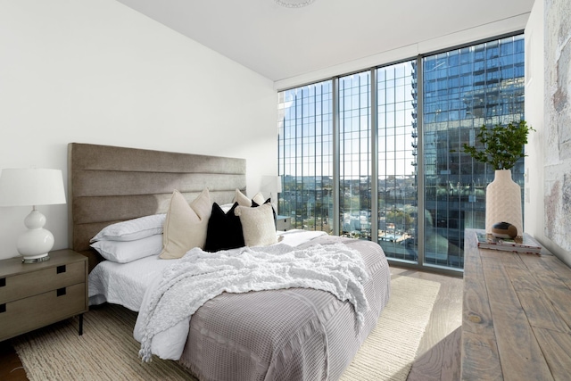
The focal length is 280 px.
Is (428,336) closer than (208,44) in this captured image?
Yes

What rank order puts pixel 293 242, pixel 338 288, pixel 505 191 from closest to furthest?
pixel 338 288 → pixel 505 191 → pixel 293 242

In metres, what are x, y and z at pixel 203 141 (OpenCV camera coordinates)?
(-1.00, -0.60, 3.47)

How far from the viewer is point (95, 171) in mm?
2389

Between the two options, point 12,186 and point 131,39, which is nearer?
point 12,186

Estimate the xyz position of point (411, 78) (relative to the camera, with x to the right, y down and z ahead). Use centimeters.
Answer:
(159, -142, 359)

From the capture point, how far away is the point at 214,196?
11.3 ft

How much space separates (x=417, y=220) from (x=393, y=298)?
125 centimetres

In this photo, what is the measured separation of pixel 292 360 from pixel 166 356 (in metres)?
0.67

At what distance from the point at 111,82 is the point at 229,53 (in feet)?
5.08

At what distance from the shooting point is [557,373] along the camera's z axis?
0.60 metres

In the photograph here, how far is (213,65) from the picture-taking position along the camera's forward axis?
3.57m

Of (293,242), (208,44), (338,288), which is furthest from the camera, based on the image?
(208,44)

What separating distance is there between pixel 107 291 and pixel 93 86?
1739 millimetres

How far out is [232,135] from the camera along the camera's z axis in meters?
3.87

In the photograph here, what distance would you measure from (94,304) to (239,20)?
9.69 feet

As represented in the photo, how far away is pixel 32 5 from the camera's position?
2.15 metres

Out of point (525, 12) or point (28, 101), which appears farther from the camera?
point (525, 12)

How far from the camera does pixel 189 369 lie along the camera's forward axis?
1.57m

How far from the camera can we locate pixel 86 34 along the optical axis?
8.02 ft

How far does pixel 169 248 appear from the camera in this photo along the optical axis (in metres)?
2.33

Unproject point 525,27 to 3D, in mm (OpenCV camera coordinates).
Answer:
(2362, -1610, 2803)

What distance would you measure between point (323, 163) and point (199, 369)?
10.8 ft
